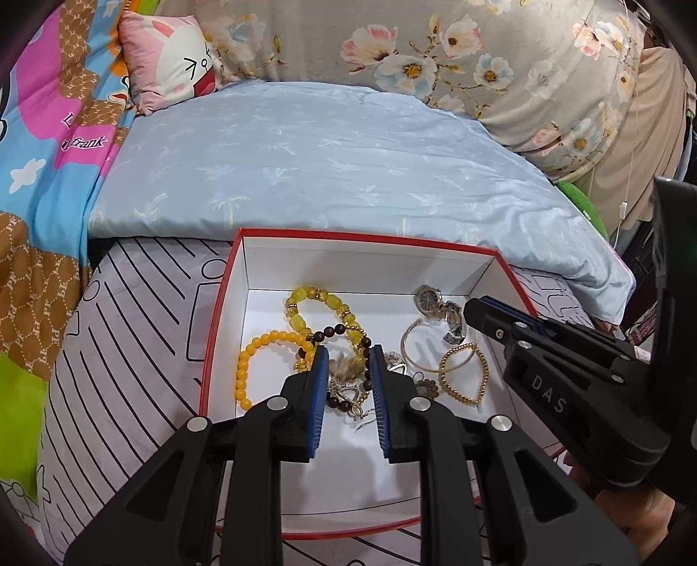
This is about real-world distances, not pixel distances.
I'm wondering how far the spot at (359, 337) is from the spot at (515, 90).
It's about 114.7 centimeters.
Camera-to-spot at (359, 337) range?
Depth: 20.2 centimeters.
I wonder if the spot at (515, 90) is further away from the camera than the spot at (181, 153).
yes
